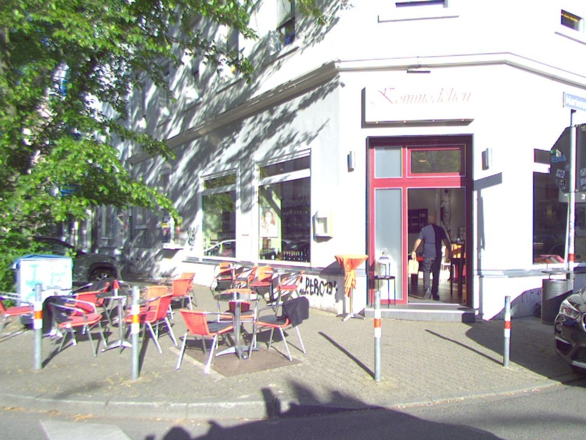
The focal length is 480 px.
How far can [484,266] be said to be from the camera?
27.4ft

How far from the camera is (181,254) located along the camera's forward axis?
625 inches

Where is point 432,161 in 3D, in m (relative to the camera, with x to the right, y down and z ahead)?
(3.52, -1.41, 11.89)

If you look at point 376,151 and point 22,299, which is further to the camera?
point 376,151

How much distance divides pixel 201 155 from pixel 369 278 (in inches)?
298

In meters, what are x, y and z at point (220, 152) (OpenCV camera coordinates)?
(-1.91, -1.75, 13.64)

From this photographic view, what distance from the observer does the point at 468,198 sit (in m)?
8.75

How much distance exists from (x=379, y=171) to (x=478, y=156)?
186 cm

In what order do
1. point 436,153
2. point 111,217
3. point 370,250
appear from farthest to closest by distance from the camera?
point 111,217 → point 436,153 → point 370,250

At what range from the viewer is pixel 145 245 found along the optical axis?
64.0ft

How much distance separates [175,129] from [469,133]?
35.6 feet

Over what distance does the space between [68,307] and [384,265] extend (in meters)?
5.23

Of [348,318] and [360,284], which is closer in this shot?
[348,318]

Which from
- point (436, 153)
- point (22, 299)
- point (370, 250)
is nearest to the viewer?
point (22, 299)

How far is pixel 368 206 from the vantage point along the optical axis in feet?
29.4

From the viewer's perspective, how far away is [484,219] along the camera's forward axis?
8.37m

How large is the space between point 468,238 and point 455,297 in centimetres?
145

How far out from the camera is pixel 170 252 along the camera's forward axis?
16.9 meters

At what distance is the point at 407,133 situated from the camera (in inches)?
342

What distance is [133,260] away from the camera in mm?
20532

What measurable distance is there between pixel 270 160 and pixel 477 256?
5.23m

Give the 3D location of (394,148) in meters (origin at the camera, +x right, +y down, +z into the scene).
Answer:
(1.94, -1.31, 9.14)

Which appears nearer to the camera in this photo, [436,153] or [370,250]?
[370,250]
